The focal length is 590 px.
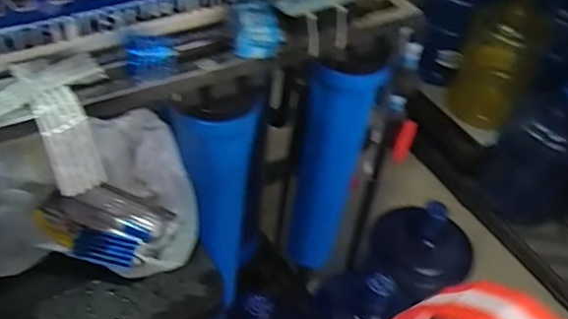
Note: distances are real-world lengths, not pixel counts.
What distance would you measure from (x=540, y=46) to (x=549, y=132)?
34.2cm

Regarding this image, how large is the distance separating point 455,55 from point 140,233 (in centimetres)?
152.3

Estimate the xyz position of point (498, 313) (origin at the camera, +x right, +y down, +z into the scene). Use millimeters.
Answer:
(180, 129, 502)

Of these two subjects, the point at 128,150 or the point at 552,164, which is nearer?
the point at 128,150

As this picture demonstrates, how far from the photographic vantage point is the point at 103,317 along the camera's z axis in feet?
2.421

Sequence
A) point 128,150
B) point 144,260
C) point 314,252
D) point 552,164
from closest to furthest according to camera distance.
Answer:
1. point 144,260
2. point 128,150
3. point 314,252
4. point 552,164

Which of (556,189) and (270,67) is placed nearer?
(270,67)

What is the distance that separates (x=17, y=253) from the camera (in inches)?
30.41

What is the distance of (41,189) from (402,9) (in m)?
0.589

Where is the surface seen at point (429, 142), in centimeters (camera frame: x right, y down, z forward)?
(50.7, -6.0, 209.4)

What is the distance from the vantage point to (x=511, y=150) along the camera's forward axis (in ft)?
6.284

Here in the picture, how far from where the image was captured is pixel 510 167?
1937 mm

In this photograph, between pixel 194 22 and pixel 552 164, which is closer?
pixel 194 22

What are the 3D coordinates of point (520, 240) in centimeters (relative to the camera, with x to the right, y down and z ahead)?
(77.7, 26.8, 198.0)

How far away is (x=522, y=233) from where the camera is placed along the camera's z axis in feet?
6.546

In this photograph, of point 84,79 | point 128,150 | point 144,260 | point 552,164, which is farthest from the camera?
point 552,164

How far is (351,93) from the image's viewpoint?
3.089 feet

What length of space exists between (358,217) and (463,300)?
772mm

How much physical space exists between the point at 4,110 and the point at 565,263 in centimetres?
179.7

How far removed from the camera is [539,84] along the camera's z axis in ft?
6.440

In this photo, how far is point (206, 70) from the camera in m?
0.745

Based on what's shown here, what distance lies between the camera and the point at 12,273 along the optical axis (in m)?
0.778

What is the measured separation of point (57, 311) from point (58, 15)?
1.216 ft
